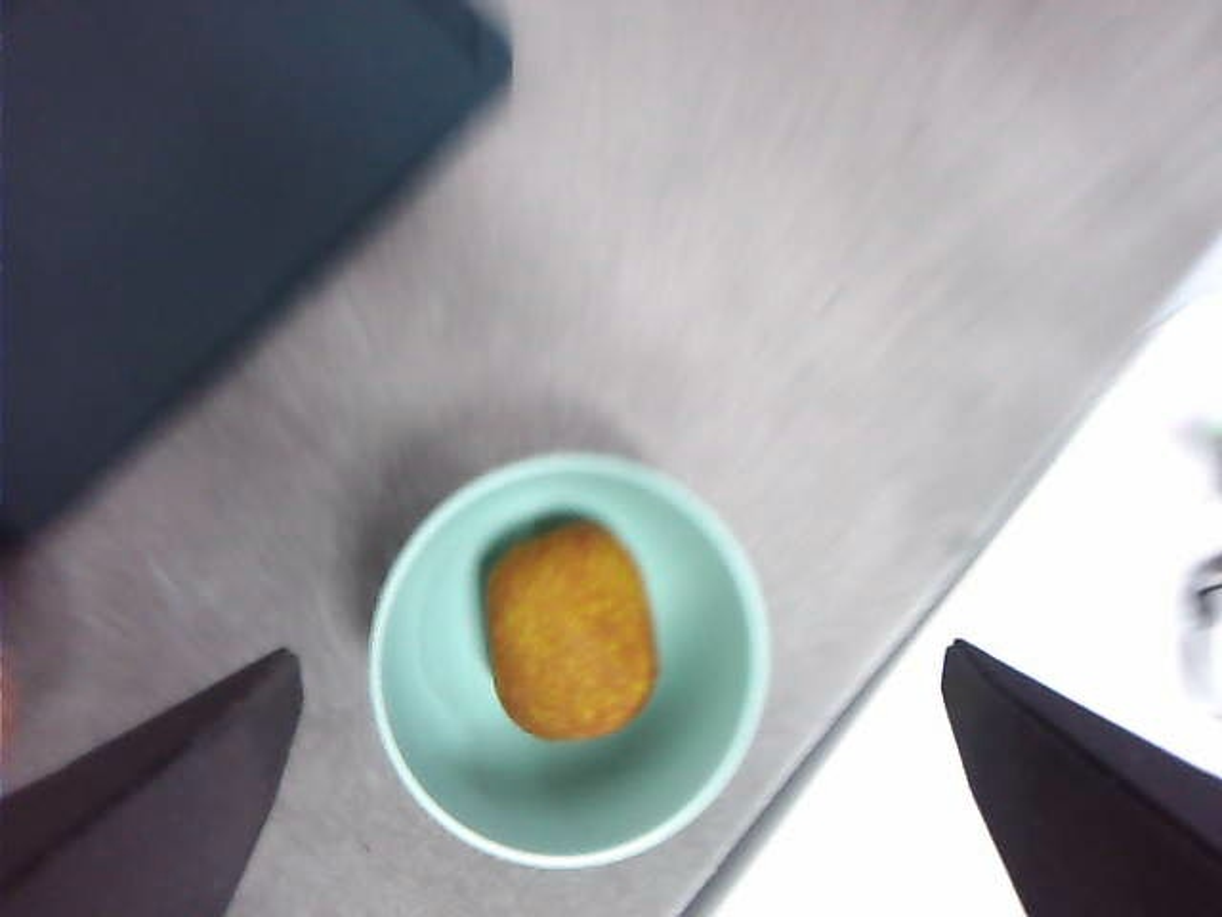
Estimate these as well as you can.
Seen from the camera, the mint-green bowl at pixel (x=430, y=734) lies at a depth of 28.3 cm.
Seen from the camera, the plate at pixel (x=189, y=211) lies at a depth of 32.2 cm.
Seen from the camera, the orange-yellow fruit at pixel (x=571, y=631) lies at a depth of 28.2 cm.
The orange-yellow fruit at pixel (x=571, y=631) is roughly 5.5 cm across.
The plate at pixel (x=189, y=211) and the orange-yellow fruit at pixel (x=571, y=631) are 21.0 cm apart.
